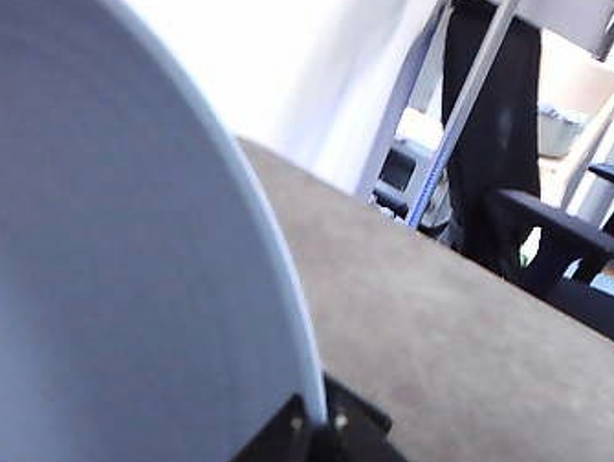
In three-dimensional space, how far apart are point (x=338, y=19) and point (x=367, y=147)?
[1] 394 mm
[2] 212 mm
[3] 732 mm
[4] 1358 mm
[1] 394 mm
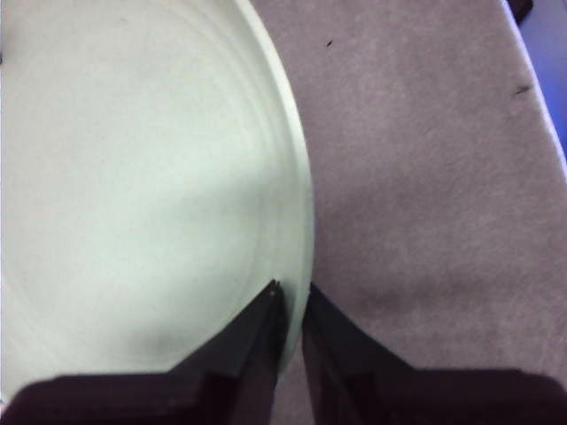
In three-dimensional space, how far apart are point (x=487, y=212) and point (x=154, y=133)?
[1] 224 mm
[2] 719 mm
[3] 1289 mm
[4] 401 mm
[1] 224 mm
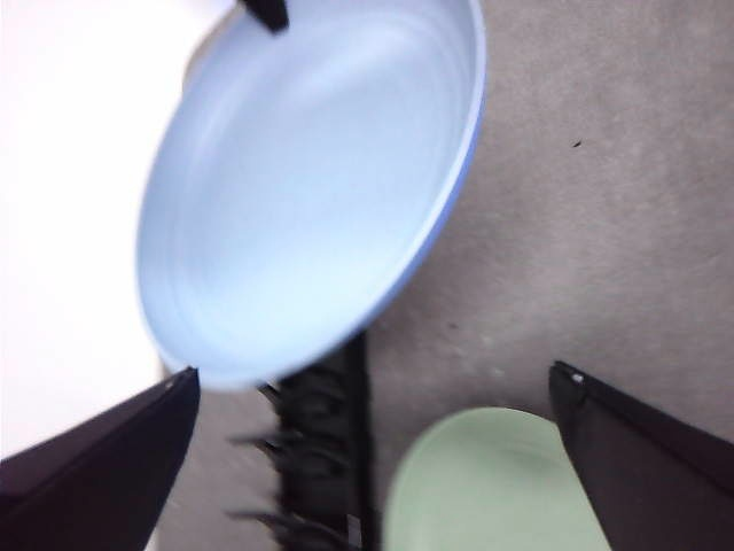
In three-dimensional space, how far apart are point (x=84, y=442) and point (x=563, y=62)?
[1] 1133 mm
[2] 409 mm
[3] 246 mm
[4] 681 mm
[2] 409 mm
